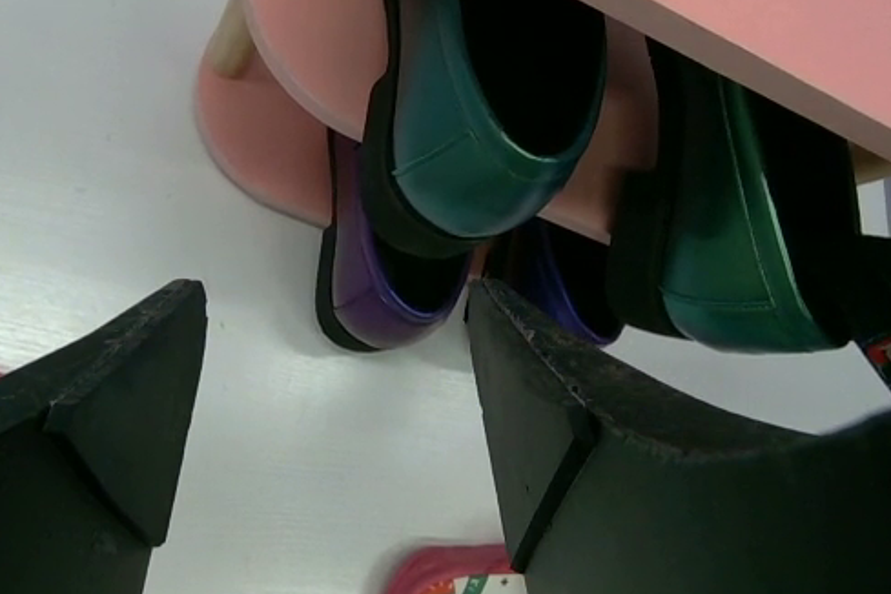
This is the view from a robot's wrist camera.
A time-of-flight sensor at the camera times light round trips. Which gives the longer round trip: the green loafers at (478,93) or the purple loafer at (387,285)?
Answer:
the purple loafer
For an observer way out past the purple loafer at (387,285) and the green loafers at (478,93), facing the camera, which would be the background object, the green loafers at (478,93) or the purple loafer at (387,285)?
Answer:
the green loafers
